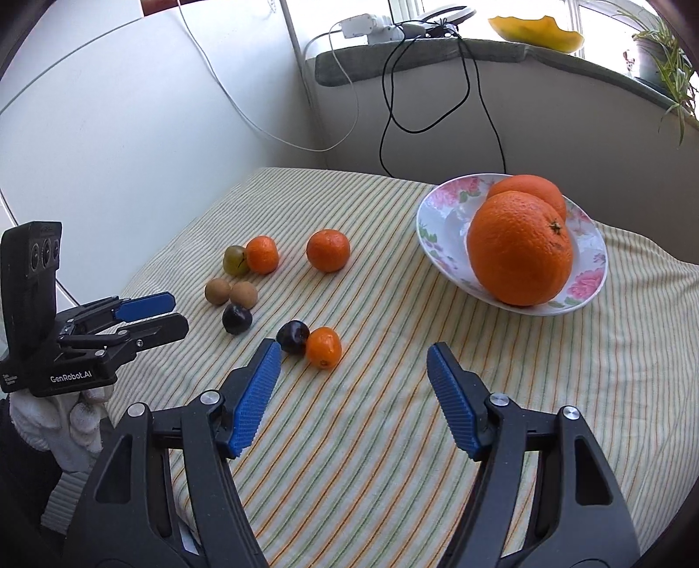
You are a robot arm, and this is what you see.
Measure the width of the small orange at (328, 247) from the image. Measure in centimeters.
About 3.8 cm, judging by the image.
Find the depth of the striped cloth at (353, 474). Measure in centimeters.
About 12.3 cm.
